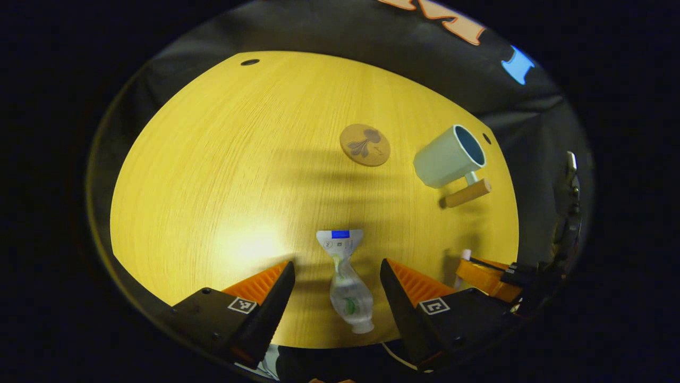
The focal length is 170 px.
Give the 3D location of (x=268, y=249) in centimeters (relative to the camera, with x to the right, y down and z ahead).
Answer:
(-8.0, 6.7, 17.1)

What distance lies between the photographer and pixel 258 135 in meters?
0.21

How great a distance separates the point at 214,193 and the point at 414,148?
325mm

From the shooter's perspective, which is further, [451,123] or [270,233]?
[451,123]

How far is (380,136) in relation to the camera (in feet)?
0.86

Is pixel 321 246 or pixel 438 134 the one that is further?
pixel 438 134

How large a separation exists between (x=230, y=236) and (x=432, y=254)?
280mm

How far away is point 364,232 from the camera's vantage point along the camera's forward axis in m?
0.21

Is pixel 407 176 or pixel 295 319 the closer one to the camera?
pixel 295 319

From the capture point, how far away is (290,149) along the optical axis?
21.4 centimetres

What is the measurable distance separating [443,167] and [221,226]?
29.8cm

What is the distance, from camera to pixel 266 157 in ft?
0.66

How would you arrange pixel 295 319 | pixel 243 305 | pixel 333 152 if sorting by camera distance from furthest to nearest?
pixel 333 152 > pixel 295 319 > pixel 243 305

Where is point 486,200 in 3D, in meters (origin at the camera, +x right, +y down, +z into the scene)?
(0.362, 0.010, 0.306)

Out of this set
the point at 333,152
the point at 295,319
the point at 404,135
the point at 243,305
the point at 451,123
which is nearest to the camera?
the point at 243,305

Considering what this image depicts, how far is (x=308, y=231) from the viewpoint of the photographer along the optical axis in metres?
0.19

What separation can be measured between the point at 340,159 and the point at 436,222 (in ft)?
0.62

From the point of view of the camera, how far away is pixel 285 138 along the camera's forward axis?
0.712 feet

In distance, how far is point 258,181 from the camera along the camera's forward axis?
0.19 metres

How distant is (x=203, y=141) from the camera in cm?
18.1

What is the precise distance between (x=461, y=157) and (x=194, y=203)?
1.117 feet

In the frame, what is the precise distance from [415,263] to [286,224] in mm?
188

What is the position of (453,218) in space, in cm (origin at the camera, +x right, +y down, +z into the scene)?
(20.6, 4.5, 25.6)
